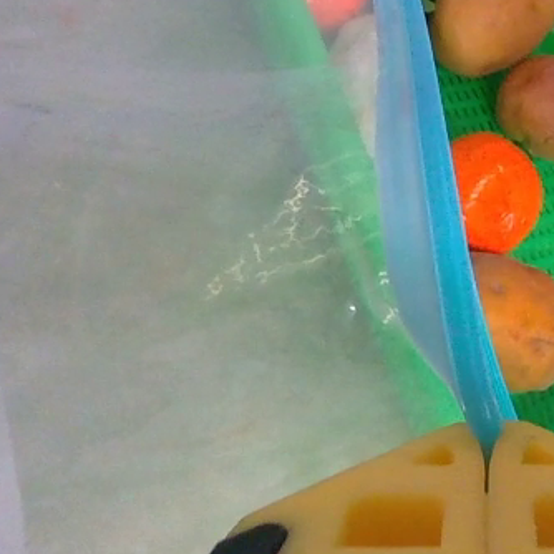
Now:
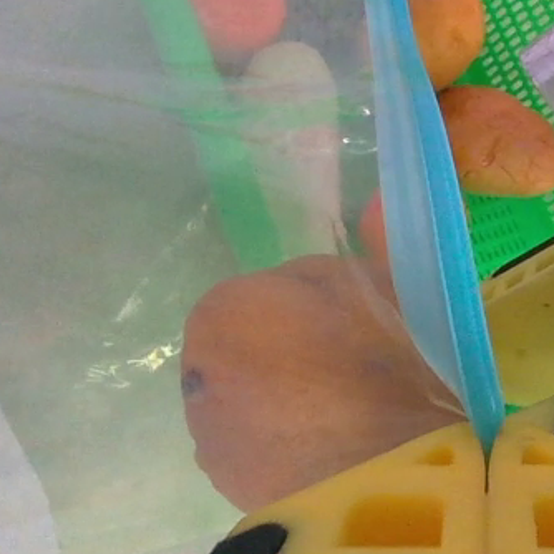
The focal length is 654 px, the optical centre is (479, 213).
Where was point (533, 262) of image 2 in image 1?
moved
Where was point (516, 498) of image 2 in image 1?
on the gripper
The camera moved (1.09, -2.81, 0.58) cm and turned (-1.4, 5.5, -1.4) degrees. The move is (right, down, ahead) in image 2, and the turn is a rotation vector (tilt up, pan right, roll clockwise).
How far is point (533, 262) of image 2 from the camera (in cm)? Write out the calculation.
Same point in image 1: it moved, so can't triangulate
Depth by eye ≈ 19.4 cm
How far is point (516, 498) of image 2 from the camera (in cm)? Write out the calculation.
Same point in image 1: it moves with the camera, so can't triangulate
Depth by eye ≈ 6.9 cm
